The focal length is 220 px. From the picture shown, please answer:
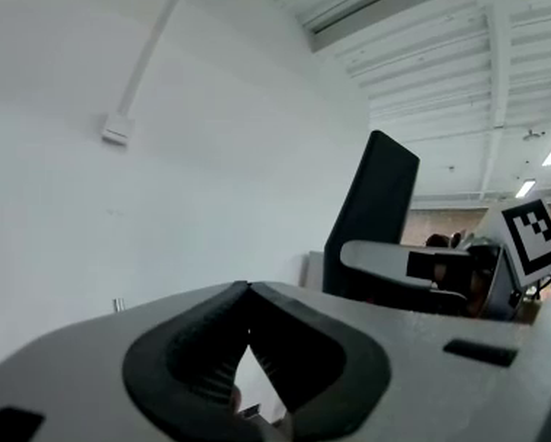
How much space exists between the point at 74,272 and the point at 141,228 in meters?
0.259

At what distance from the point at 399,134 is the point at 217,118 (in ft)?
9.862

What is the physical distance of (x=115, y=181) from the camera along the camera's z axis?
1.937 ft

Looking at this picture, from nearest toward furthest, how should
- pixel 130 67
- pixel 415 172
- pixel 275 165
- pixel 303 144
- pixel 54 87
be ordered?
1. pixel 415 172
2. pixel 54 87
3. pixel 130 67
4. pixel 275 165
5. pixel 303 144

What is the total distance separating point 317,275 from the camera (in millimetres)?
1211

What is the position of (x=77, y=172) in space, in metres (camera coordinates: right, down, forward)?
(-0.598, -0.125, 0.501)

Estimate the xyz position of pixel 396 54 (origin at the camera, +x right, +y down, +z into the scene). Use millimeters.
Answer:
(1098, -1377, 1458)

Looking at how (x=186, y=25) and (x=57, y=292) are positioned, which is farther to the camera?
(x=186, y=25)

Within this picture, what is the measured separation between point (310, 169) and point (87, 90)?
1195mm

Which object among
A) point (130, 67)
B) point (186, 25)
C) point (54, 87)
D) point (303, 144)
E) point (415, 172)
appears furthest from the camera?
point (303, 144)

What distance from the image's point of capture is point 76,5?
0.347m

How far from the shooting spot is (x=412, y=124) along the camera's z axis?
2.544 meters

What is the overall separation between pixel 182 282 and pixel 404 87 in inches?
101.64

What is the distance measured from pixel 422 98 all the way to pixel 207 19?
7.724 feet

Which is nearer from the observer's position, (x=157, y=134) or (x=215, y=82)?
(x=157, y=134)

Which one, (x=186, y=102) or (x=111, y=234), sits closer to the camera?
(x=111, y=234)

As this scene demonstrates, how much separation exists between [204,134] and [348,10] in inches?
57.06

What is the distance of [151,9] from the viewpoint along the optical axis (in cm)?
54.8

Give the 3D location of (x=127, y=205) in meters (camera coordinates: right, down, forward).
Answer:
(-0.484, -0.035, 0.626)

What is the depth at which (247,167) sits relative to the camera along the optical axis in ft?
3.220

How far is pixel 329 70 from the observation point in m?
1.533

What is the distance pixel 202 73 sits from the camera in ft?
2.509

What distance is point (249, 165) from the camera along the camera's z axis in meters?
0.985
